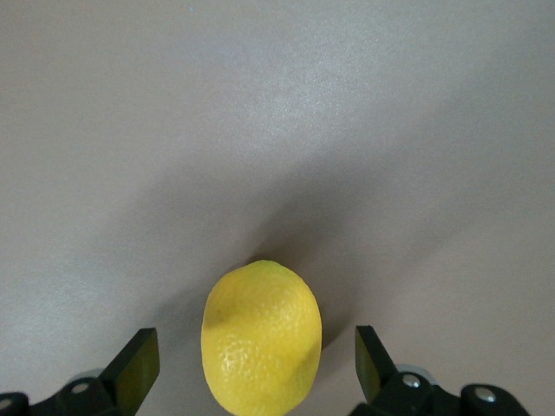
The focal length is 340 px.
lemon (x, y)	(x=260, y=338)
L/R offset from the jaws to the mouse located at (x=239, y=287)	not in this picture
